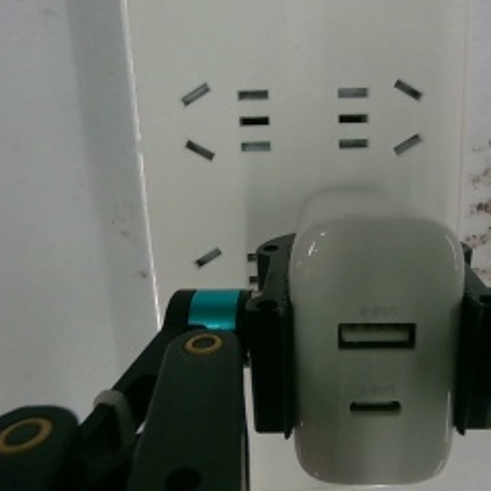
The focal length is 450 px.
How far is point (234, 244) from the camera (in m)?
0.120
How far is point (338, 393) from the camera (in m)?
0.084
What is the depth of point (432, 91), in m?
0.114
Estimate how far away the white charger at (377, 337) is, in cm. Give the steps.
Physical size ≈ 3.0 cm
Edges: (295, 337), (457, 337)
Size in the image = 457 - 295 = 162 px
Distance = focal length · physical size / size in the image = 450 · 3.0 / 162 = 8.3 cm
